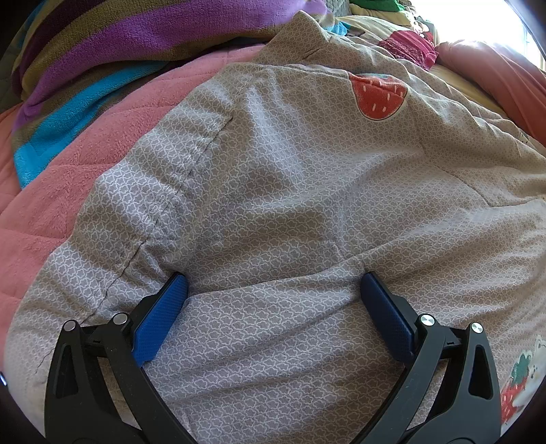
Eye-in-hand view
**Question:** Find any garment. Give the pixel, then the depth in metres.
**Answer:** column 290, row 205, 0.099 m

**Question:** Looking at this photo, what's the depth of point column 271, row 368 (metres)?
**Answer:** 0.069

**Question:** How far are point column 389, row 259 and point column 100, row 286 from each other (metres)?
**Answer:** 0.138

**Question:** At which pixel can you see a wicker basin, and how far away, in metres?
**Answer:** not in this picture

